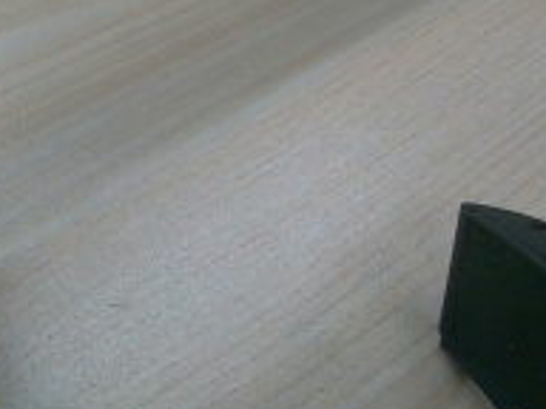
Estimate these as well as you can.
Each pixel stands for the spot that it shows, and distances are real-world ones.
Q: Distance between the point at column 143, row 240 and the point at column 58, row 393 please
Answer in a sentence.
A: The actual distance between the point at column 143, row 240 and the point at column 58, row 393 is close to 32 mm.
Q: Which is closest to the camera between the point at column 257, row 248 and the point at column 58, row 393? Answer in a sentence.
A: Of the two, the point at column 257, row 248 and the point at column 58, row 393, the one nearest the camera is the point at column 58, row 393.
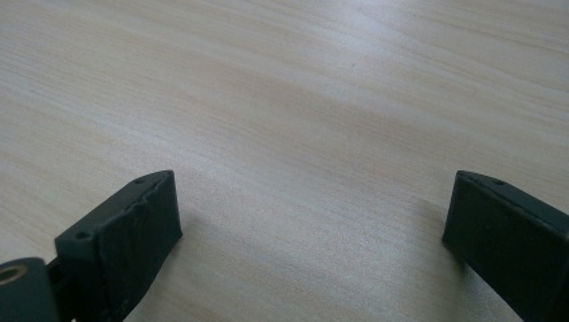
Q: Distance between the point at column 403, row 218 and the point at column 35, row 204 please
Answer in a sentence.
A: The actual distance between the point at column 403, row 218 and the point at column 35, row 204 is close to 144 mm.
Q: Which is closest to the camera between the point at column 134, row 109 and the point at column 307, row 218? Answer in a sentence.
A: Of the two, the point at column 134, row 109 and the point at column 307, row 218, the one nearest the camera is the point at column 307, row 218.
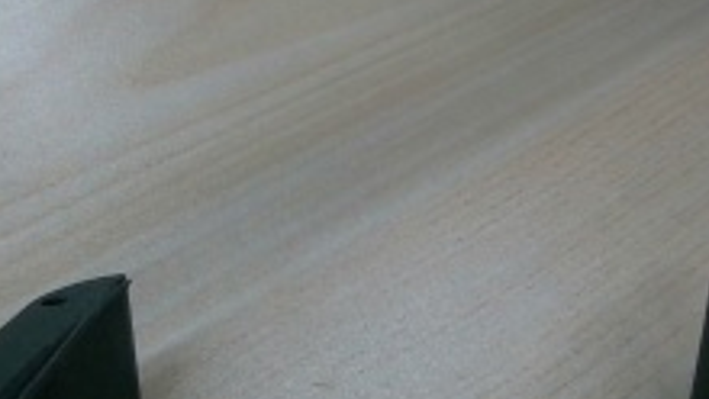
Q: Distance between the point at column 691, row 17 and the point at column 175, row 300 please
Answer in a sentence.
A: The actual distance between the point at column 691, row 17 and the point at column 175, row 300 is close to 125 mm.
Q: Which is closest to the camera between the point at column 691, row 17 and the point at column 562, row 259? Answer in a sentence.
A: Of the two, the point at column 691, row 17 and the point at column 562, row 259, the one nearest the camera is the point at column 562, row 259.
